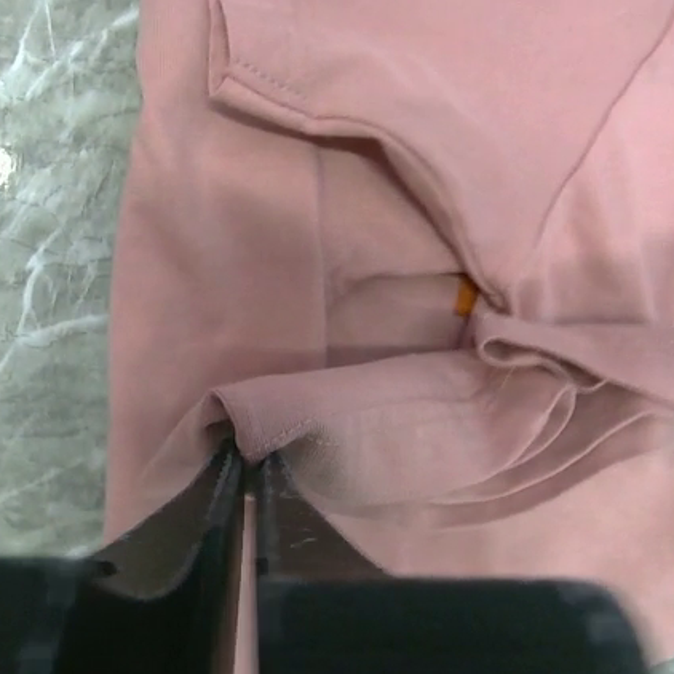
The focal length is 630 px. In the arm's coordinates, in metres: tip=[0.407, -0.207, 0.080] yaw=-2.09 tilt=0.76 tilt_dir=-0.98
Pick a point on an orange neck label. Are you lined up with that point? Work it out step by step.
Orange neck label: pixel (465, 297)
Spot straight below the gripper: (193, 403)
Offset right in the image ≈ 0.099 m
Offset up in the image ≈ 0.032 m
Image right, in the arm's axes = (cos(yaw), sin(yaw)) = (cos(-2.09), sin(-2.09)) = (-0.496, -0.868)
Image up, in the arm's axes = (-sin(yaw), cos(yaw)) = (0.868, -0.496)
Move = offset right × image right + offset up × image up = 0.099 × (-0.496, -0.868) + 0.032 × (0.868, -0.496) = (-0.021, -0.102) m
New position = tip + move = (0.407, -0.207) + (-0.021, -0.102) = (0.386, -0.309) m
Length of the move = √((-0.021)² + (-0.102)²) = 0.104 m
Lined up (within 0.02 m)? 0.104 ≥ 0.02, so no
